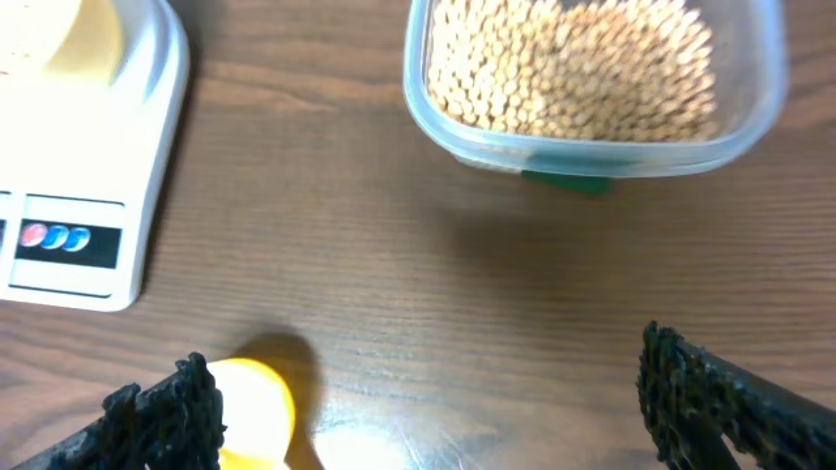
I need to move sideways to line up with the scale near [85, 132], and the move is 191mm left.
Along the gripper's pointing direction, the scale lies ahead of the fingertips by 172mm.
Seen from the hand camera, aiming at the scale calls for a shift up.
